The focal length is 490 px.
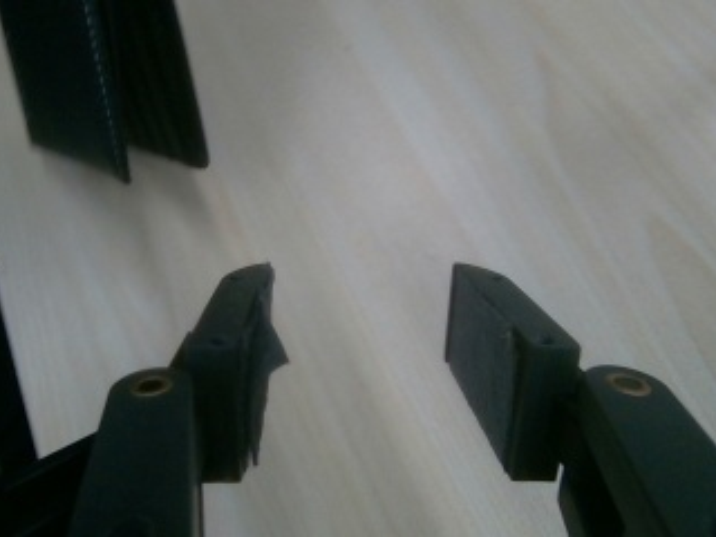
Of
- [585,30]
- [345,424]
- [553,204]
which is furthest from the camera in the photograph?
[585,30]

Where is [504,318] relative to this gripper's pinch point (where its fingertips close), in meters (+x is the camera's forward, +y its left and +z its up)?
(-0.033, -0.024, -0.002)

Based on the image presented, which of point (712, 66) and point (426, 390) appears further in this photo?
point (712, 66)

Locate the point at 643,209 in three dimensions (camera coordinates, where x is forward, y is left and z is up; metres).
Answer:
(0.198, -0.110, 0.023)

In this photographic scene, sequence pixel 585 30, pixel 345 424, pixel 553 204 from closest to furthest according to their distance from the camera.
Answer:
pixel 345 424, pixel 553 204, pixel 585 30

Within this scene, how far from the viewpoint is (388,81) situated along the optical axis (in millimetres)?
217

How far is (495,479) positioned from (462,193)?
10.8 centimetres

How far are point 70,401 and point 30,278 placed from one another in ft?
0.19

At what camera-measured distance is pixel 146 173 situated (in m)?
0.21

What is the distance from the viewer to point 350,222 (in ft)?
0.66

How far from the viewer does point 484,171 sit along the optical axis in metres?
0.20

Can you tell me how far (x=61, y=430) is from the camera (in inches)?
7.09

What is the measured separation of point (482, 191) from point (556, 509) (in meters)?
0.12

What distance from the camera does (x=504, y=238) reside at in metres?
0.20

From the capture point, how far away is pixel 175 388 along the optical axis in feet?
0.21

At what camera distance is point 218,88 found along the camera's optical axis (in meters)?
0.22

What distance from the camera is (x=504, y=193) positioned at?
7.92 inches

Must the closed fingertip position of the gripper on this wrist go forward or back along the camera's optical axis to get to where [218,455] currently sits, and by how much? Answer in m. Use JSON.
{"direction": "back", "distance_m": 0.042}

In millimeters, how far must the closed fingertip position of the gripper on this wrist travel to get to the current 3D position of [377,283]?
80

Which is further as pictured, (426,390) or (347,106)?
(347,106)

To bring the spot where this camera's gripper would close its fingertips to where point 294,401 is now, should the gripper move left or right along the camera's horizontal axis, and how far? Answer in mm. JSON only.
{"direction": "left", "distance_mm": 23}

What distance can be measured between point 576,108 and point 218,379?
197mm

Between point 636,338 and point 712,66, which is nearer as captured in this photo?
point 636,338

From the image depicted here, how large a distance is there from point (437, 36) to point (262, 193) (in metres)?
0.11

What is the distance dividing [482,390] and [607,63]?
0.19m

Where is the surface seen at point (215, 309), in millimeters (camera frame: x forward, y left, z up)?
(82, 24, -7)

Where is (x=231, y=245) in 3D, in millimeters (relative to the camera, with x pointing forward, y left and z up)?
(198, 53, 10)
